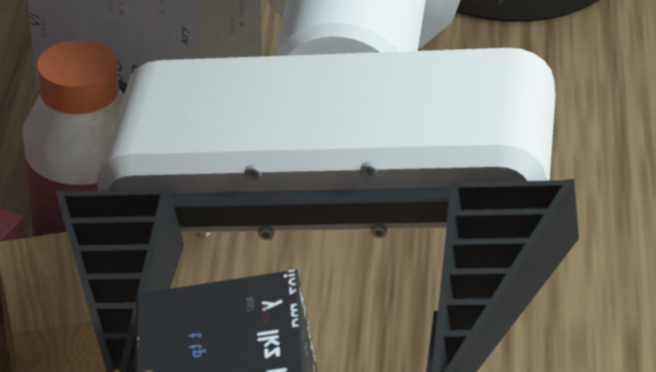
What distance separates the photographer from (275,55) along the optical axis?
0.61m

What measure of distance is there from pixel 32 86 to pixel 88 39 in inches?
4.16

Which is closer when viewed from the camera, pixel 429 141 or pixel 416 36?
pixel 429 141

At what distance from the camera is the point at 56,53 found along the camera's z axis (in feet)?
2.46

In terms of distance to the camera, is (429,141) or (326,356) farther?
(326,356)

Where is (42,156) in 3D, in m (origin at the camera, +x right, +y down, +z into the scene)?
(-0.109, -0.011, 0.750)

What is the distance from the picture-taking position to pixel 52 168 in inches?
29.55

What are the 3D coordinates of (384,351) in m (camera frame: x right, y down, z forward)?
(0.022, 0.065, 0.770)

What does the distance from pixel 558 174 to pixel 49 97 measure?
0.781ft

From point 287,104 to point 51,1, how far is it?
9.83 inches

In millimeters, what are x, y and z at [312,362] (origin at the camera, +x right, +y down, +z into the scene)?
(-4, 48, 533)

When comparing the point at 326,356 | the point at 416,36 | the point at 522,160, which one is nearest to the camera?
the point at 522,160

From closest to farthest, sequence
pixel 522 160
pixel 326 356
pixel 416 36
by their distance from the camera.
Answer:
pixel 522 160, pixel 416 36, pixel 326 356

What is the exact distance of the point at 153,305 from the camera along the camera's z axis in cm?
52.4

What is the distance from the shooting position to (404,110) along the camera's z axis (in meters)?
0.57

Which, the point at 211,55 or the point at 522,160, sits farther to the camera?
the point at 211,55

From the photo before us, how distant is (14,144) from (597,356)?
27.6 centimetres

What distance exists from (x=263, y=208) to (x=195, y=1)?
0.20m

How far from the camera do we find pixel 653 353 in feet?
2.53

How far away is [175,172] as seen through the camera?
575 millimetres

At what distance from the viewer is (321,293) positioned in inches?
31.34

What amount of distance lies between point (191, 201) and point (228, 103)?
0.03 m

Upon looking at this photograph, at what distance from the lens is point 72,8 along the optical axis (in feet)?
2.63
